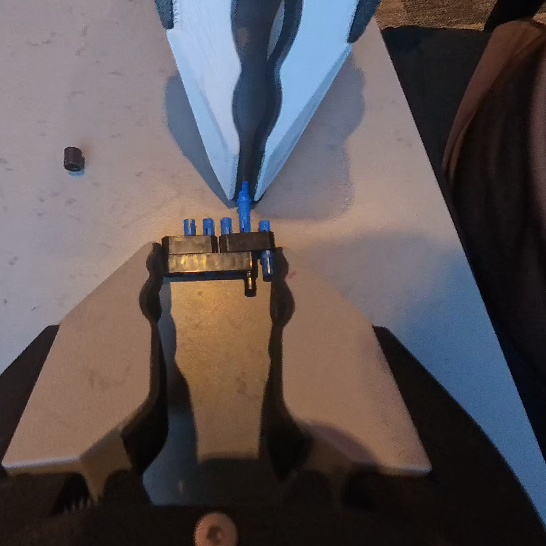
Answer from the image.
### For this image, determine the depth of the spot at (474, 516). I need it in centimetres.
6.0 centimeters

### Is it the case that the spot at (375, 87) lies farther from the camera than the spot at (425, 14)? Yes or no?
no

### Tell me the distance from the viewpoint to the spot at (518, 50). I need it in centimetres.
31.2 centimeters

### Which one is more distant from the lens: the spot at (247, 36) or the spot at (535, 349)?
the spot at (535, 349)

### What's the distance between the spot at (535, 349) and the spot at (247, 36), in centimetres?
23.6 centimeters

